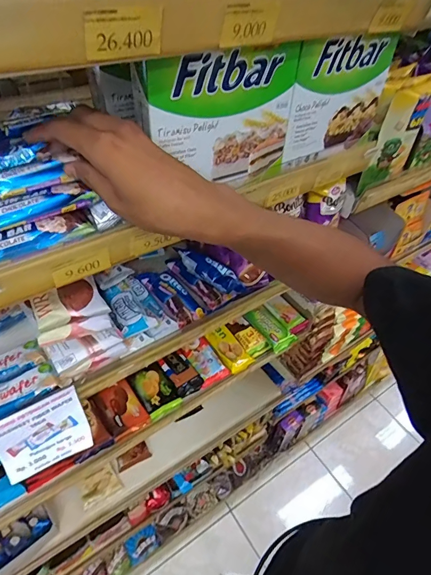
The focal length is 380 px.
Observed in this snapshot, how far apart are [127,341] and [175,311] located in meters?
0.079

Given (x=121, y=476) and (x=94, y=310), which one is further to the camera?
(x=121, y=476)

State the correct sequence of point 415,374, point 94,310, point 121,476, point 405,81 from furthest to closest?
1. point 121,476
2. point 405,81
3. point 94,310
4. point 415,374

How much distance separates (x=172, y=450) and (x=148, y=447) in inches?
2.16

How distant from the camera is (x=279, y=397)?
0.995m

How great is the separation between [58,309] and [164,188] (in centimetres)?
22.4

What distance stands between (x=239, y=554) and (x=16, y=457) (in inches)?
44.59

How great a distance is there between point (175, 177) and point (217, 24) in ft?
0.361

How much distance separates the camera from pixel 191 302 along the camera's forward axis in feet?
1.780

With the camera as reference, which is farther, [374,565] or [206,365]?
[206,365]

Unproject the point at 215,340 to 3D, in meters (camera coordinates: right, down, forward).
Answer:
(-0.001, 0.101, 0.726)

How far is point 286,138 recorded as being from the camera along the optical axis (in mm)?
407

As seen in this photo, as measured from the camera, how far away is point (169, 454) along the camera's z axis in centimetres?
86.6

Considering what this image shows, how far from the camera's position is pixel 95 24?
0.227 m

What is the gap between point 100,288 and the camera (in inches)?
20.27

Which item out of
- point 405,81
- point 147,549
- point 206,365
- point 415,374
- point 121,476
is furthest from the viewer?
point 147,549

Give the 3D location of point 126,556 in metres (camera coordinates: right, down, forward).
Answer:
(-0.250, 0.750, 1.067)

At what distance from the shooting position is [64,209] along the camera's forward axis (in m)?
0.331

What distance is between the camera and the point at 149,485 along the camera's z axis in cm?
84.9

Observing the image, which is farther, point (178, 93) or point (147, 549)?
point (147, 549)

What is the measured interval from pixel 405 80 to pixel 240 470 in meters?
1.145

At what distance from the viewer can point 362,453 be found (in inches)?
58.59

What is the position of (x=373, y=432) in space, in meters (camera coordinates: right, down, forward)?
(0.633, 0.584, 1.534)
